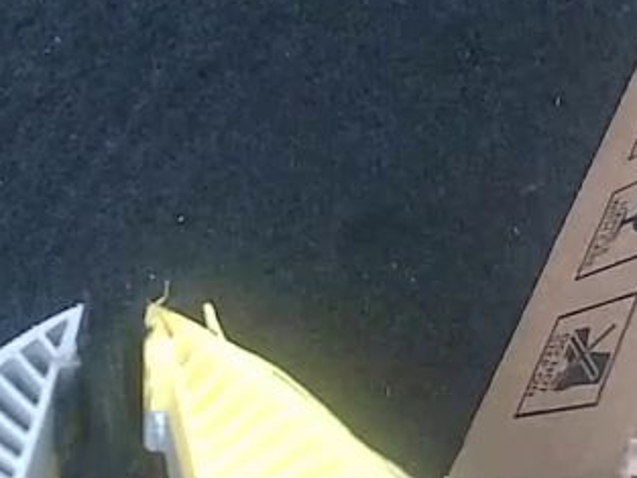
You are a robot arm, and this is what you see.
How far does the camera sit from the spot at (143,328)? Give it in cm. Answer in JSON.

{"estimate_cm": 16.8}

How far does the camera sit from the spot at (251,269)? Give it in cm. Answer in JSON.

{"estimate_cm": 18.1}

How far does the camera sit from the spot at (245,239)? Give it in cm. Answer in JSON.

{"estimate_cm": 18.3}

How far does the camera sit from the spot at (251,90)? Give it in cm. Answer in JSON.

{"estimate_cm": 19.2}

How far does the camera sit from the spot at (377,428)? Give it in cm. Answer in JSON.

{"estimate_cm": 18.2}

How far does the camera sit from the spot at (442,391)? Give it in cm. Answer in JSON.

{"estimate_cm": 19.0}

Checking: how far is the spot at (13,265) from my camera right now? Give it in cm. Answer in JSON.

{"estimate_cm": 16.3}

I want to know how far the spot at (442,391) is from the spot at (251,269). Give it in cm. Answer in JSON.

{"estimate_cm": 4.5}

